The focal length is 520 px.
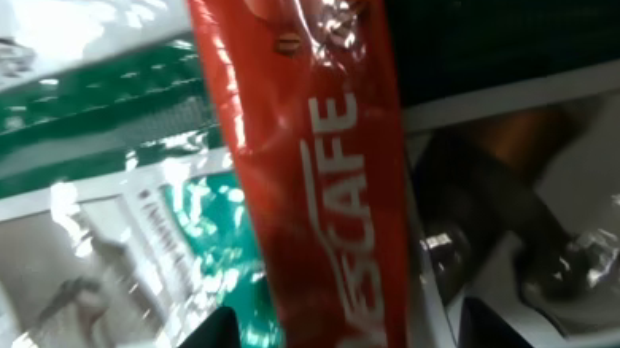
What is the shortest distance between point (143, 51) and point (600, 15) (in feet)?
0.241

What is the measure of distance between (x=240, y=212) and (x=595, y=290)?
2.64 inches

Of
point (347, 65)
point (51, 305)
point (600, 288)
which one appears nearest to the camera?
point (347, 65)

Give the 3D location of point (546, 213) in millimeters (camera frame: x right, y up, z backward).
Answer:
(41, -7, -88)

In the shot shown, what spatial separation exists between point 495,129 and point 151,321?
82 millimetres

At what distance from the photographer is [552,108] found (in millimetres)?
79

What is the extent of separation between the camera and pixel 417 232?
0.089 meters

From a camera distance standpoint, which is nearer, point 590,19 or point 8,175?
point 590,19

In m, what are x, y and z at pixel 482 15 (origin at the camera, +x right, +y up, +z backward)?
(0.026, 0.024, -0.076)

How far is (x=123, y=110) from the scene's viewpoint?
0.092 meters

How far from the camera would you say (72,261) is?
4.25 inches

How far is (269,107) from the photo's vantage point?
72mm

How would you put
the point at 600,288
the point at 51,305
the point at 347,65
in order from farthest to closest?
1. the point at 51,305
2. the point at 600,288
3. the point at 347,65

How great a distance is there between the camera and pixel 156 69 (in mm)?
88

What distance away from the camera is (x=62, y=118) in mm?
95

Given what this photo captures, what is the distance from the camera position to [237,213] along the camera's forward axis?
9.2cm

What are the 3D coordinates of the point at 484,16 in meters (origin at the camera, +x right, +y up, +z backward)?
(0.027, 0.024, -0.076)

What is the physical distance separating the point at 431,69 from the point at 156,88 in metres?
0.046

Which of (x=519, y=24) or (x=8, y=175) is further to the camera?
(x=8, y=175)

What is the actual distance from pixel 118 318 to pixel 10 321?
3.3cm

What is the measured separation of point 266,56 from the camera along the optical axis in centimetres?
7.0

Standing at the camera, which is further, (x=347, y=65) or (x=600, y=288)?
(x=600, y=288)
